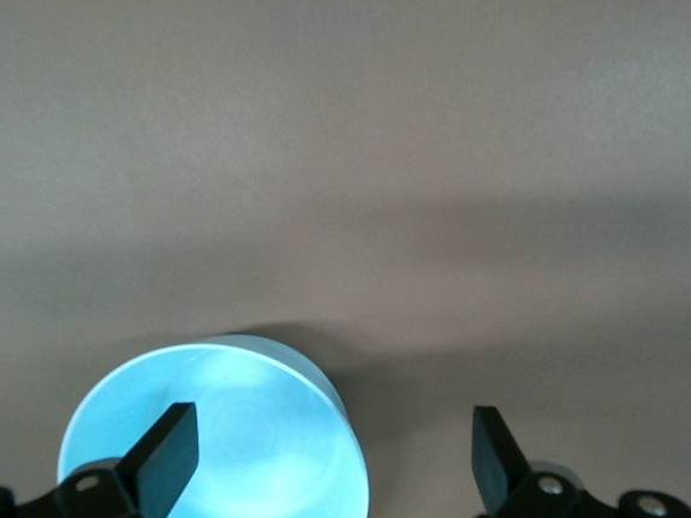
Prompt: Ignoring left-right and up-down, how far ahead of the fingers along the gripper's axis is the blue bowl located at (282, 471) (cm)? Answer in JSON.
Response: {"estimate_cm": 5.1}

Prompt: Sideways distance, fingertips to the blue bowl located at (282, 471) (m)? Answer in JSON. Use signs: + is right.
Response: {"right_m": -0.030}

